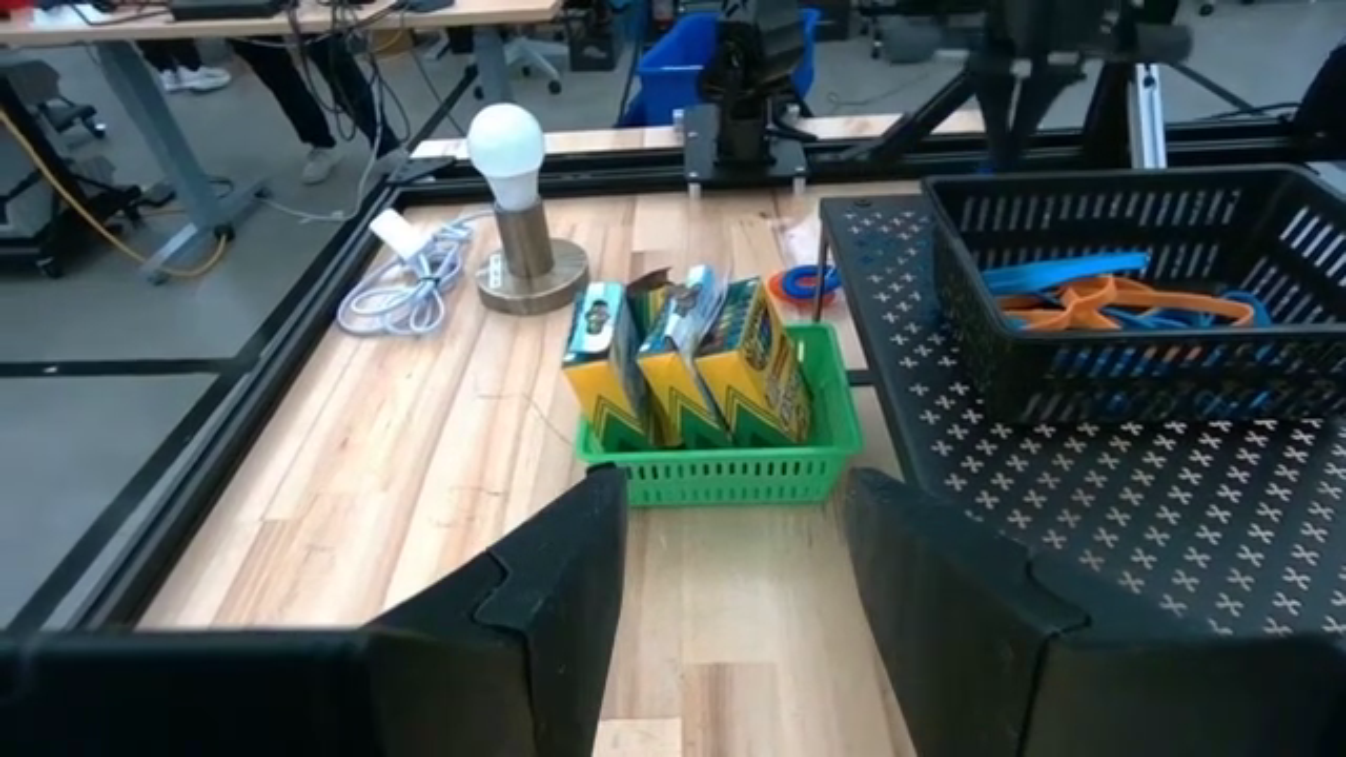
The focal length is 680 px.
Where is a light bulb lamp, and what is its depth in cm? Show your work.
Pixel: (535, 272)
Endpoints: (521, 108), (534, 312)
Size in the image = √((534 − 521)² + (312 − 108)²) = 204 px
True size ≈ 15.5 cm
Depth = focal length × true size ÷ size in the image = 680 × 15.5 ÷ 204 = 51.7 cm
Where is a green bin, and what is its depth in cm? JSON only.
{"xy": [783, 474], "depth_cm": 37.7}
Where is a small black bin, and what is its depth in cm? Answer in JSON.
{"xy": [1235, 228], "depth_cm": 29.4}
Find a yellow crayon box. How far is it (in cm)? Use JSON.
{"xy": [745, 356], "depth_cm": 36.2}
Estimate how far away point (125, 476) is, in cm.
162.0
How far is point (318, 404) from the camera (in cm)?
49.4
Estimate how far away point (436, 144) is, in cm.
82.3
